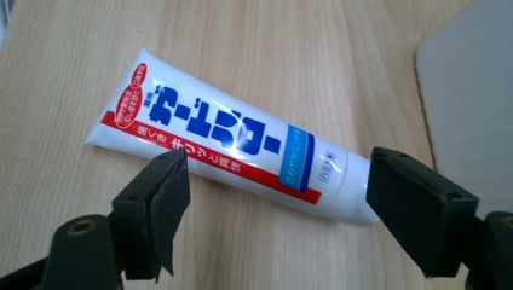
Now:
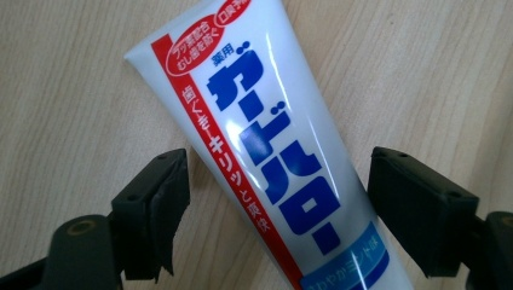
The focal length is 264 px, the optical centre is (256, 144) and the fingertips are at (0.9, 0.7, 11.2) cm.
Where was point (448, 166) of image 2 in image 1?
[338, 130]
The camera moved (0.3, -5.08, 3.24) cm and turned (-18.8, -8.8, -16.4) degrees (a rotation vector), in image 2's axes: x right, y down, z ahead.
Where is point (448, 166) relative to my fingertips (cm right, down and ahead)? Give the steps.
Match in image 1: (338, 130)
Lens distortion: small
Without the rotation = (338, 130) rotated by (18.8, 8.8, 16.4) degrees = (406, 70)
Shift in y = 70 - 166 = -96 px
Pixels from centre = 70 - 144 = -74 px
Depth = (focal length · move down - pixels from centre · move ahead) / shift = (264 · (-5.08) - (-74) · 3.24) / (-96) = (-1341.12 - (-239.76)) / (-96) = -1101.36 / (-96) = 11.5 cm
Right of the camera = (x - centre x) · depth / focal length = (448 - 256) · 11.5 / 264 = 8.4 cm
Down from the camera = (y - centre y) · depth / focal length = (166 - 144) · 11.5 / 264 = 1.0 cm
From the fingertips = (right, down, depth) - fingertips = (8.4, 1.0, 11.5) - (0.9, 0.7, 11.2) = (7.5, 0.3, 0.3) cm
Is that point where the fingertips would close? no
